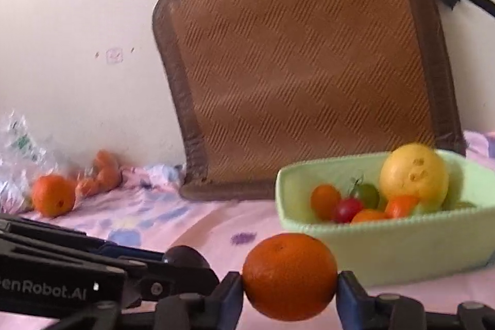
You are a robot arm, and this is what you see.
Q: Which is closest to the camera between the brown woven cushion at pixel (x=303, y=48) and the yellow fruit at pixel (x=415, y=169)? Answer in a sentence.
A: The nearer to the camera, of the brown woven cushion at pixel (x=303, y=48) and the yellow fruit at pixel (x=415, y=169), is the yellow fruit.
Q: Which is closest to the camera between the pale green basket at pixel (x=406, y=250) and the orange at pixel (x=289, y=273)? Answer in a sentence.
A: The nearer to the camera, of the pale green basket at pixel (x=406, y=250) and the orange at pixel (x=289, y=273), is the orange.
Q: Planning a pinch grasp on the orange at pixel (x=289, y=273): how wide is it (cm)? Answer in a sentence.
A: For the orange at pixel (x=289, y=273), the width is 3.4 centimeters.
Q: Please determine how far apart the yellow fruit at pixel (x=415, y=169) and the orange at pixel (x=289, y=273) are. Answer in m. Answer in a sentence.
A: A straight line from the yellow fruit at pixel (x=415, y=169) to the orange at pixel (x=289, y=273) would be 0.226 meters long.
